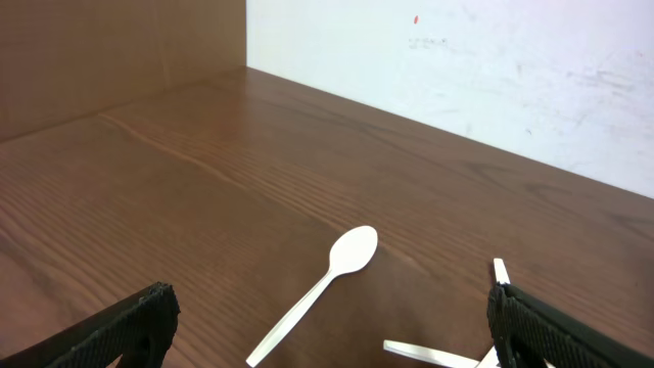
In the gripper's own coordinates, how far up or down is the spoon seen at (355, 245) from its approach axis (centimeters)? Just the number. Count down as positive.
12.5

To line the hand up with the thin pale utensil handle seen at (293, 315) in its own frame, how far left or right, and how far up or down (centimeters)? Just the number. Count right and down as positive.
[-2.9, 14.2]

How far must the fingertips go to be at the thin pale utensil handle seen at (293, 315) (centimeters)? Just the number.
19.1

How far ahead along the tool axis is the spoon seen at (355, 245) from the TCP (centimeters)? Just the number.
19.5

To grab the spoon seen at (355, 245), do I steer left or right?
right

